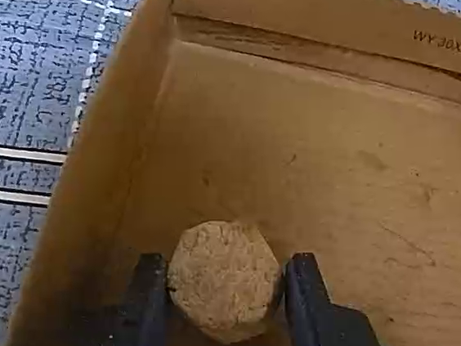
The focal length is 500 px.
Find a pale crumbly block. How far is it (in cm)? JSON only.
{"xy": [223, 281], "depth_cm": 11.4}
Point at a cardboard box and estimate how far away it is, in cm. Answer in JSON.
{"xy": [100, 109], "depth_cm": 11.5}
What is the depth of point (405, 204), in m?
0.15
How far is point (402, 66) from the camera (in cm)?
16.6
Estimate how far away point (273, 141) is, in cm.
15.7
